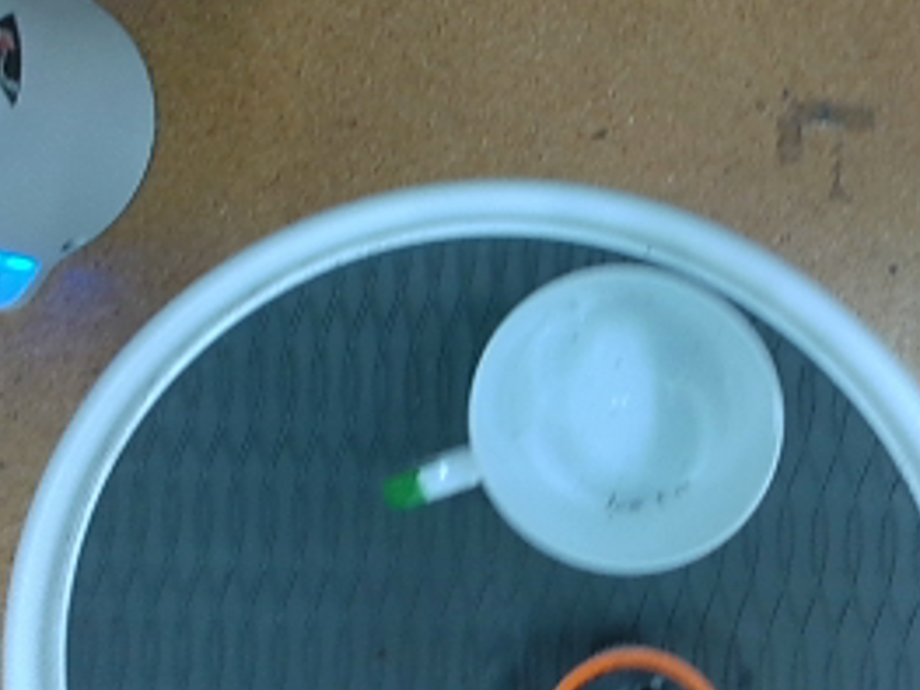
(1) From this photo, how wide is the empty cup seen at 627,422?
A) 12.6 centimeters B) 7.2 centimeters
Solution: B) 7.2 centimeters
